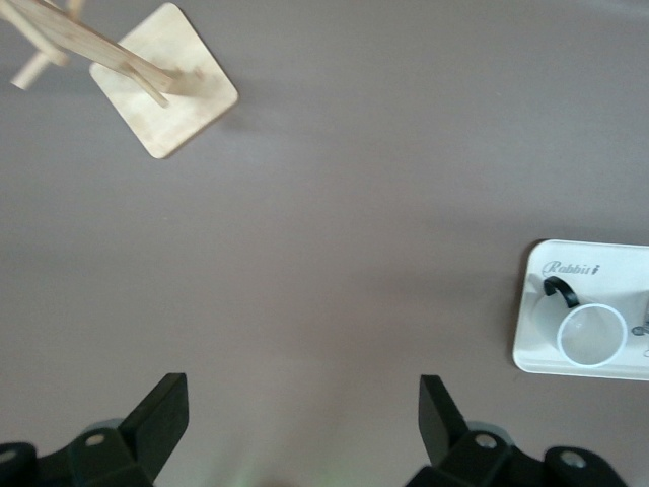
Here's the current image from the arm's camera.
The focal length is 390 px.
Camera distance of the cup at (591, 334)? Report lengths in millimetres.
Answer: About 615 millimetres
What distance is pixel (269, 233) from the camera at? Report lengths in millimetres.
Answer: About 613 millimetres
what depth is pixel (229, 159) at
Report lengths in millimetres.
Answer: About 593 millimetres
